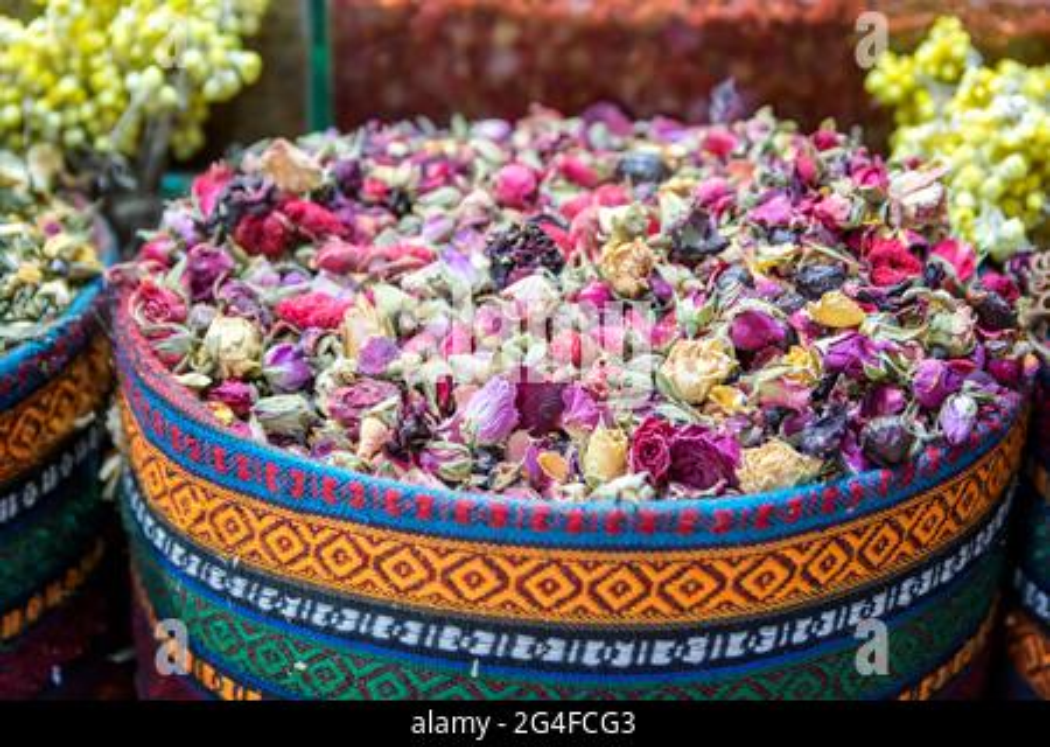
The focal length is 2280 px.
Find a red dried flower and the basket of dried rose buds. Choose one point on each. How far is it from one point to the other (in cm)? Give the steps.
Red dried flower: at (313, 311), depth ≈ 100.9 cm
Basket of dried rose buds: at (570, 416), depth ≈ 93.7 cm
Offset across the image ≈ 12.1 cm
Depth offset = 100.9 - 93.7 = 7.2 cm
Total distance = √(offset across the image² + depth offset²) = √(12.1² + 7.2²) = 14.1 cm
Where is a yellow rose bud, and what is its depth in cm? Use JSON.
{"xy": [775, 468], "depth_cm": 90.8}
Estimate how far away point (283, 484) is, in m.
0.923
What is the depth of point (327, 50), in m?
1.279
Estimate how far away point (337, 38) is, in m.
1.273
